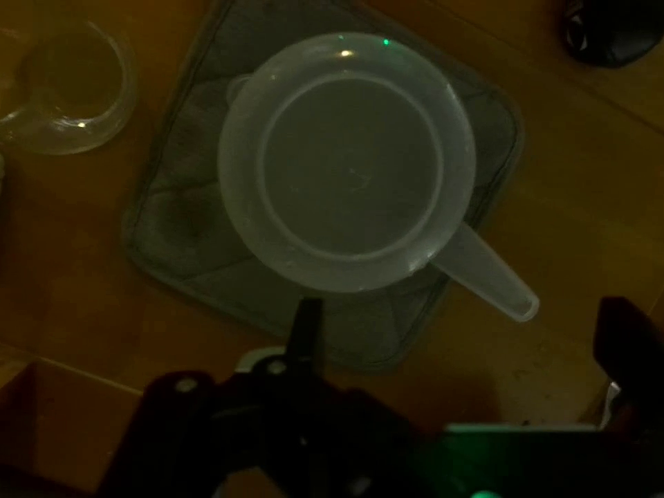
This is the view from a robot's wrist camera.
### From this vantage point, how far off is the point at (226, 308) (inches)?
13.3 inches

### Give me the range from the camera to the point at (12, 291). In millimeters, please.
332 millimeters

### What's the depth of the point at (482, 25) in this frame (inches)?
12.2 inches

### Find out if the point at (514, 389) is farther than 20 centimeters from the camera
yes

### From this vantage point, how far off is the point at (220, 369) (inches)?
13.7 inches

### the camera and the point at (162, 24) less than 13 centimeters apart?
no

